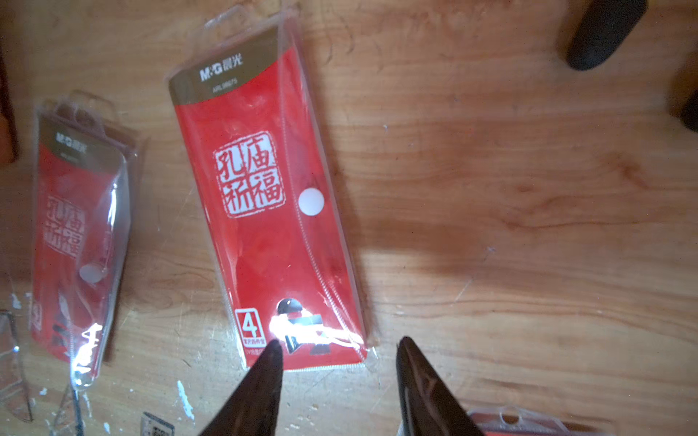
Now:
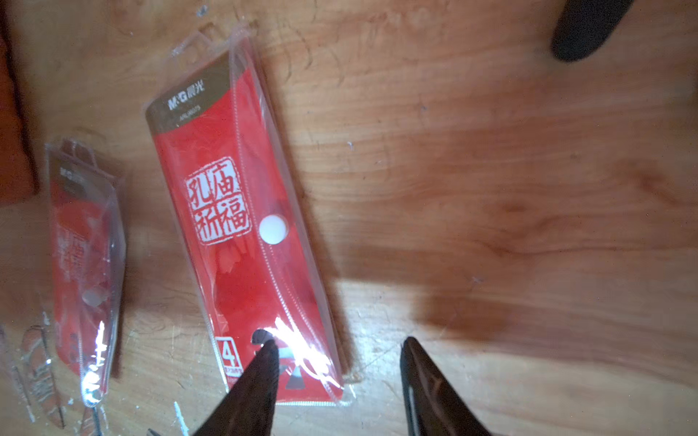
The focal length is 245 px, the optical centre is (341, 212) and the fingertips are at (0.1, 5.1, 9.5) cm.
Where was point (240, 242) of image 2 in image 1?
[271, 215]
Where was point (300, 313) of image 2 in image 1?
[329, 284]
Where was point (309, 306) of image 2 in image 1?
[338, 276]
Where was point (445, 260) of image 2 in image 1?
[464, 233]
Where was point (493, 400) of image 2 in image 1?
[497, 353]
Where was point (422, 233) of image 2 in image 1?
[446, 209]
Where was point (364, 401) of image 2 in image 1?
[382, 363]
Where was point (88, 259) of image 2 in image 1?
[87, 233]
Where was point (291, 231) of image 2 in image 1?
[326, 205]
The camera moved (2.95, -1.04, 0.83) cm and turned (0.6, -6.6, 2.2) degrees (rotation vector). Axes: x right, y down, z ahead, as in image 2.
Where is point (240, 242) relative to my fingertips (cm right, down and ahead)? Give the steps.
Match in image 1: (271, 215)
Lens distortion: small
Without the rotation = (271, 215) rotated by (-0.6, 6.6, -2.2) degrees = (301, 220)
Parallax in x = 301 - 240 = 61 px
Pixels from centre = 301 - 341 = -40 px
Depth = (focal length * move right - pixels from centre * move ahead) / parallax = (245 * 2.95 - (-40) * 0.83) / 61 = (722.75 - (-33.2)) / 61 = 755.95 / 61 = 12.4 cm
Right of the camera = (x - centre x) * depth / focal length = (240 - 341) * 12.4 / 245 = -5.1 cm
Down from the camera = (y - centre y) * depth / focal length = (242 - 212) * 12.4 / 245 = 1.5 cm
From the fingertips = (right, down, depth) - fingertips = (-5.1, 1.5, 12.4) - (0.1, 5.1, 9.5) = (-5.2, -3.6, 2.9) cm
Would closing now pinch that exact spot? no
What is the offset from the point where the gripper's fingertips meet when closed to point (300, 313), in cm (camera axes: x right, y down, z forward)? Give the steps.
Match in image 1: (329, 284)
Lens distortion: small
Without the rotation = (329, 284) rotated by (-0.6, 6.6, -2.2) degrees = (360, 287)
Parallax in x = 360 - 300 = 60 px
Pixels from centre = 360 - 341 = 19 px
Depth = (focal length * move right - pixels from centre * move ahead) / parallax = (245 * 2.95 - 19 * 0.83) / 60 = (722.75 - 15.77) / 60 = 706.98 / 60 = 11.8 cm
Right of the camera ≈ -2.0 cm
Down from the camera ≈ 4.6 cm
From the fingertips = (right, down, depth) - fingertips = (-2.0, 4.6, 11.8) - (0.1, 5.1, 9.5) = (-2.1, -0.5, 2.3) cm
Would closing now pinch that exact spot? no
